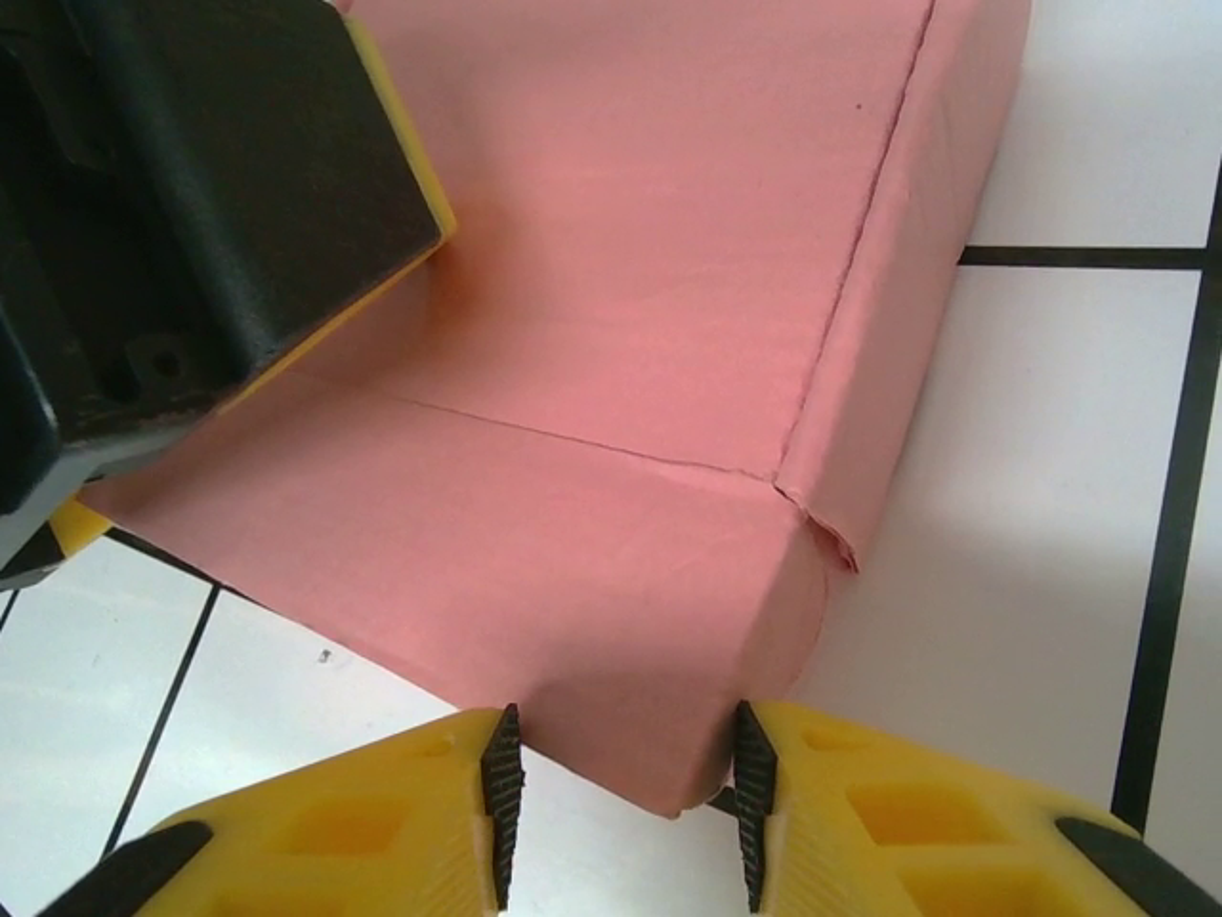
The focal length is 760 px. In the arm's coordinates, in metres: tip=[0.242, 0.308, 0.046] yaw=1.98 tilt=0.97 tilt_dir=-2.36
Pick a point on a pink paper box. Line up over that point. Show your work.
Pink paper box: at (650, 287)
Where the gripper would land: (627, 745)
Offset right in the image ~ 0.008 m
Offset up in the image ~ 0.063 m
Image right, in the arm's axes = (cos(yaw), sin(yaw)) = (cos(1.98), sin(1.98)) = (-0.398, 0.917)
Image up, in the arm's axes = (-sin(yaw), cos(yaw)) = (-0.917, -0.398)
Move = offset right * image right + offset up * image up = 0.008 * (-0.398, 0.917) + 0.063 * (-0.917, -0.398) = (-0.061, -0.018) m
Target = tip + move = (0.242, 0.308) + (-0.061, -0.018) = (0.181, 0.290) m
Length of the move = sqrt((-0.061)**2 + (-0.018)**2) = 0.064 m
Lined up already (within 0.02 m)? 0.064 >= 0.02, so no
